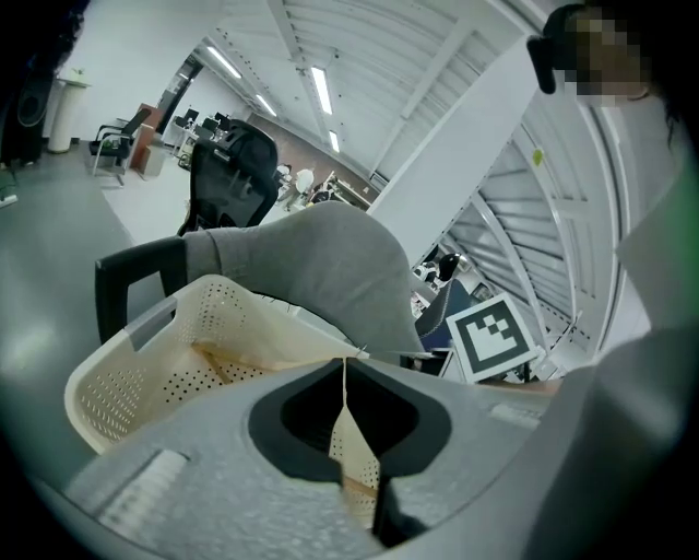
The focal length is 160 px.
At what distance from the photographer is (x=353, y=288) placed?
0.39m

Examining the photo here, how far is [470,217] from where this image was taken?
2.221ft

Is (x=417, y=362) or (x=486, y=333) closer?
(x=486, y=333)

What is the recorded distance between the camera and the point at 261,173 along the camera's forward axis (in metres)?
0.53

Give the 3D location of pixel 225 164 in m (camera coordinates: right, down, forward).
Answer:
(-0.477, -0.447, 0.485)

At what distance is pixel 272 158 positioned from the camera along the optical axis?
0.54 metres

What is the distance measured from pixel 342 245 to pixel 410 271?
0.17 meters

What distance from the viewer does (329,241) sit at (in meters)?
0.36

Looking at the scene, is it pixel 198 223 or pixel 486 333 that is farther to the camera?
pixel 198 223

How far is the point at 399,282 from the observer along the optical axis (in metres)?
0.38

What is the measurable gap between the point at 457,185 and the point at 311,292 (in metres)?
0.54

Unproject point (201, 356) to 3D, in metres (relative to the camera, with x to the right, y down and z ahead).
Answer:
(-0.251, 0.135, 0.214)

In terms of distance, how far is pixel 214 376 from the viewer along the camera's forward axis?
8.05 inches

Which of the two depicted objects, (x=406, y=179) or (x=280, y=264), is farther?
(x=406, y=179)

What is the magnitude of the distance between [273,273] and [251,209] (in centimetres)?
45.7

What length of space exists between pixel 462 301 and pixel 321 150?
526.1cm

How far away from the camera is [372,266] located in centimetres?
38.8
